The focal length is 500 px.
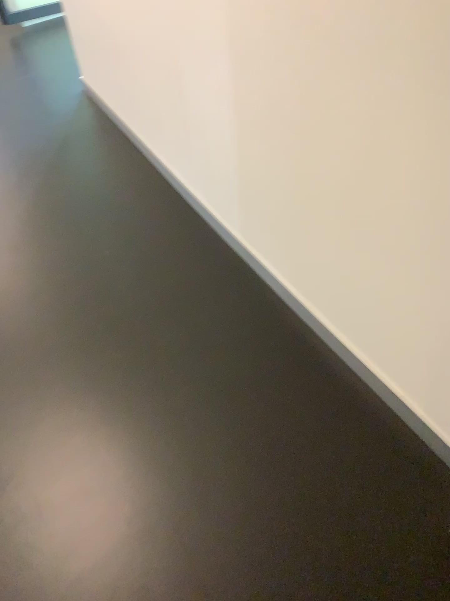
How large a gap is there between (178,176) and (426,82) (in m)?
1.69

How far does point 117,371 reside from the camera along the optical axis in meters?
1.72

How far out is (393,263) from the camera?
1.23 metres

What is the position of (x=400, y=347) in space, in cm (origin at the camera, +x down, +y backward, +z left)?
(13, -134, -47)

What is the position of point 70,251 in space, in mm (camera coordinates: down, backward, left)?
(-215, -2244, 702)

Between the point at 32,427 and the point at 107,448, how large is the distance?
27 cm

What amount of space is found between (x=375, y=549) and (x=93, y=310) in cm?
128

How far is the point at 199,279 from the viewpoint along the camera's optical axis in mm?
2018

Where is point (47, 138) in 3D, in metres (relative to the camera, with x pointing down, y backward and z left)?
(-1.00, -3.10, 1.11)

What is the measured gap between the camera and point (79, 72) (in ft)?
12.3

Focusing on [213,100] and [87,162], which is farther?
[87,162]

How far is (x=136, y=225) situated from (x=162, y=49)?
76cm

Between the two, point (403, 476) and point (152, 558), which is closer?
point (152, 558)

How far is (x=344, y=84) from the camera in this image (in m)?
1.13

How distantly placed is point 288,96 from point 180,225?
1.05 meters

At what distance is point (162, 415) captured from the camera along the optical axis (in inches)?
62.0

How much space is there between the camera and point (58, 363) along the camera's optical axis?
69.7 inches

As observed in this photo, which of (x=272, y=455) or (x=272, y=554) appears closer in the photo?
(x=272, y=554)

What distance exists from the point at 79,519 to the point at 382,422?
90 cm

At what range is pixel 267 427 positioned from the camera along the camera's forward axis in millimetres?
1507

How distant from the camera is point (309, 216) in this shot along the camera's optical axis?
4.91 ft

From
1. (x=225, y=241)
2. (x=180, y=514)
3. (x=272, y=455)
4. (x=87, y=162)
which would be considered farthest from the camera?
(x=87, y=162)

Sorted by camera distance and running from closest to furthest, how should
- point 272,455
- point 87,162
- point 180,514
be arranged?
point 180,514, point 272,455, point 87,162
